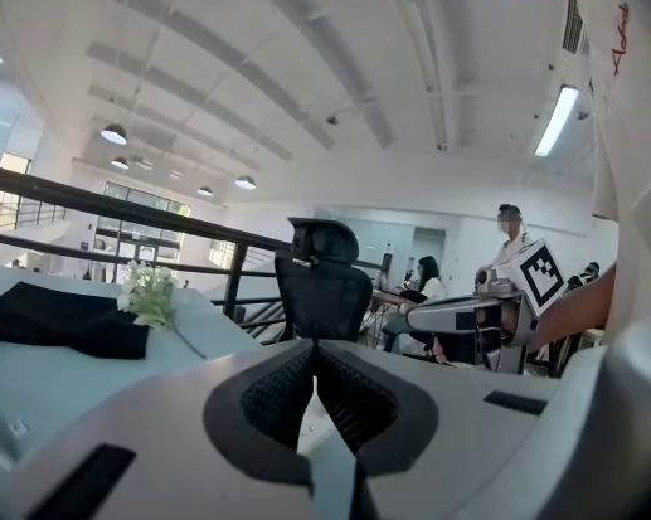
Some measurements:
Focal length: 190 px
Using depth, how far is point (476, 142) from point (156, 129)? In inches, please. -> 303.7 inches
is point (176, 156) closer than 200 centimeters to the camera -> No
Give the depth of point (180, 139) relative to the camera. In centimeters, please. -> 408.6 centimeters
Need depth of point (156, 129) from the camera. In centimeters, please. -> 344.1 centimeters
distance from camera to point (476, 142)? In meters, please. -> 2.608 meters
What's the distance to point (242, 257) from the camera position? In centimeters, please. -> 101.3 centimeters
